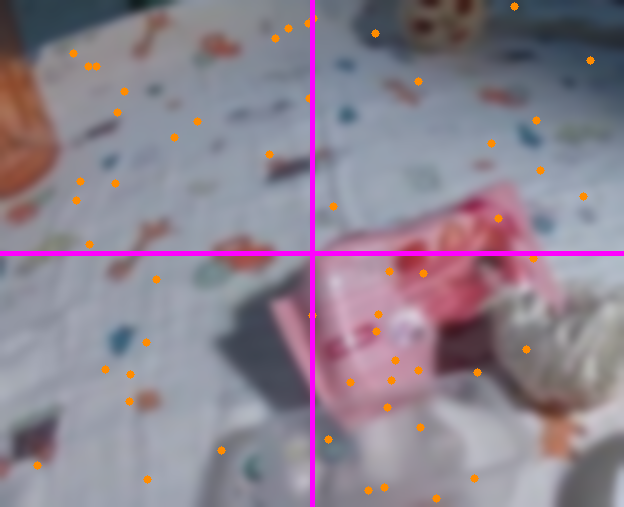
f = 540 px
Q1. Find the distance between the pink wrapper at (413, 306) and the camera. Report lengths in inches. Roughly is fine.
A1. 9 inches.

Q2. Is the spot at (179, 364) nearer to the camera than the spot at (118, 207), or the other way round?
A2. The spot at (179, 364).

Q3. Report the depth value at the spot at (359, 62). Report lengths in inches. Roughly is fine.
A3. 18 inches.

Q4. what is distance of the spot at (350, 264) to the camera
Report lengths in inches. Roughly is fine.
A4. 8 inches.

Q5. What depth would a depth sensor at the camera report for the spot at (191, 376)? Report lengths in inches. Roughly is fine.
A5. 9 inches.

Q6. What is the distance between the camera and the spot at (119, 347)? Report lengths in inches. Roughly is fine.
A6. 10 inches.

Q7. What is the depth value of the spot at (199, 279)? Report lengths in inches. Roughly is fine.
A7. 11 inches.

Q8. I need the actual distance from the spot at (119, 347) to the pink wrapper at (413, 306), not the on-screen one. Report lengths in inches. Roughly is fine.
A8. 6 inches.

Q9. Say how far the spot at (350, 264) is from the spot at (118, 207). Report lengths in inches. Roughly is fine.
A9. 8 inches.

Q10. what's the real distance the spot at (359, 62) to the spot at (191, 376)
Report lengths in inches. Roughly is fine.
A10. 13 inches.

